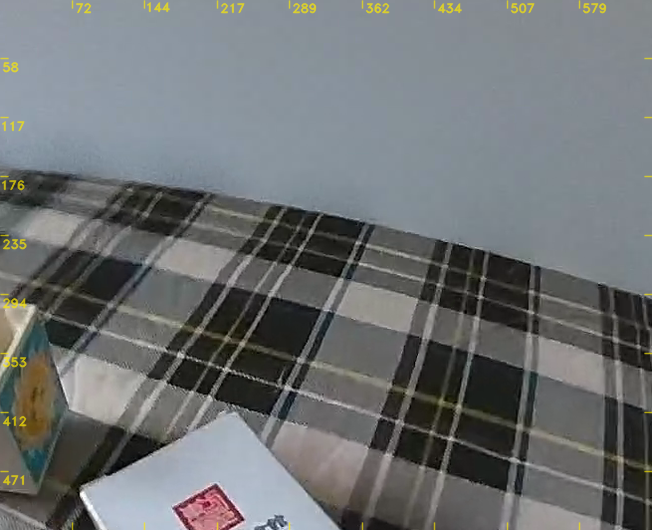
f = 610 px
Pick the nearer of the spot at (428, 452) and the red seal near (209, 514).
red seal near (209, 514)
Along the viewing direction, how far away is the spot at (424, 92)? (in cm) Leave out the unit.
22.1
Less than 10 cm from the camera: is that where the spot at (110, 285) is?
No
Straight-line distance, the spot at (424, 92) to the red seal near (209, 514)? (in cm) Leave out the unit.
17.0
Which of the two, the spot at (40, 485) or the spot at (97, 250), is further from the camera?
spot at (97, 250)
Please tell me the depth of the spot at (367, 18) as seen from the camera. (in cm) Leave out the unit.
21.2
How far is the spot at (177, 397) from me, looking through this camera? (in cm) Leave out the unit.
16.7
